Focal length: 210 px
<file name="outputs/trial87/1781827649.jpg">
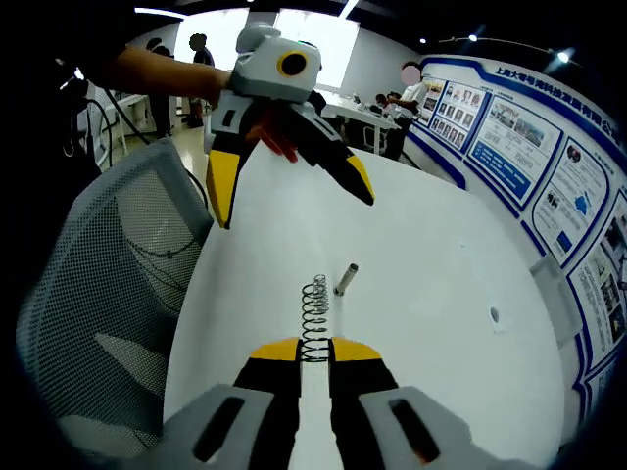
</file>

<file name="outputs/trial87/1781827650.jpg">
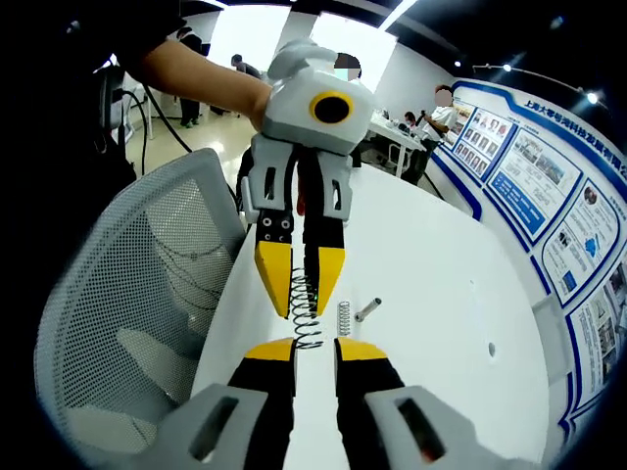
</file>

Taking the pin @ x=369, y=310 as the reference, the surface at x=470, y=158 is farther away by 210.4 centimeters.
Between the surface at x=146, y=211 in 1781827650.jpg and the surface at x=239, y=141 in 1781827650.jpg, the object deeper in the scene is the surface at x=239, y=141 in 1781827650.jpg.
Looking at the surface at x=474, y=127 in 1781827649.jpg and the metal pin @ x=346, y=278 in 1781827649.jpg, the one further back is the surface at x=474, y=127 in 1781827649.jpg.
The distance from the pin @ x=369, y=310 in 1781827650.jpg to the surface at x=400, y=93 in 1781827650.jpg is 474.0 centimeters.
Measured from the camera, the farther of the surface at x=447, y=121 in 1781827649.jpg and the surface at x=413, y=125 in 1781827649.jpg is the surface at x=413, y=125 in 1781827649.jpg.
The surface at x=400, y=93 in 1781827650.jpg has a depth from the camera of 328.0 centimeters.
